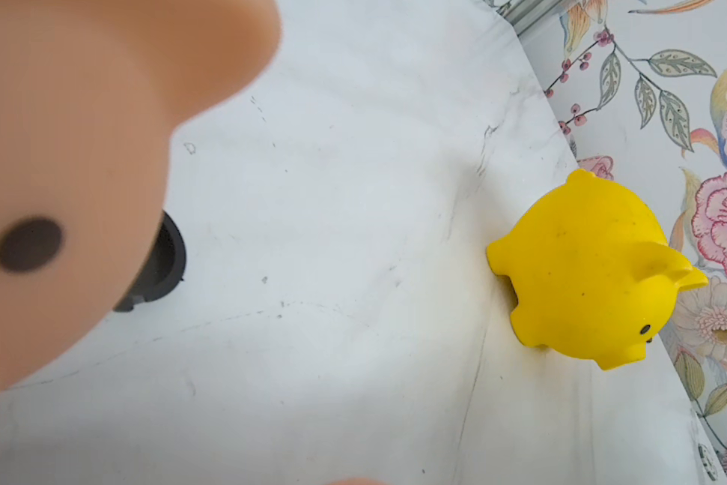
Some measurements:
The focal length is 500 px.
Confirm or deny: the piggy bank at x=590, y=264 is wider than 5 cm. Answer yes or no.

yes

